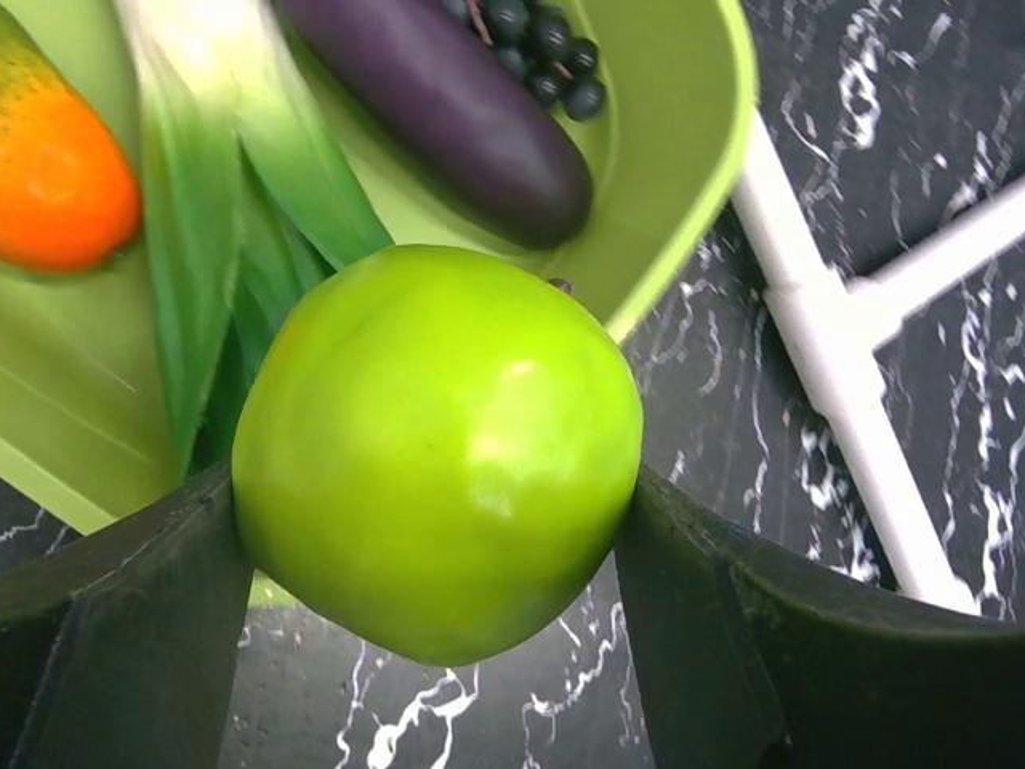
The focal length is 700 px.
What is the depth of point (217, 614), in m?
0.115
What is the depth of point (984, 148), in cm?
38.7
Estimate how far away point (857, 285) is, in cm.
33.4
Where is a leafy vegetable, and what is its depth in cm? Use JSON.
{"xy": [258, 215], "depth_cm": 20.2}
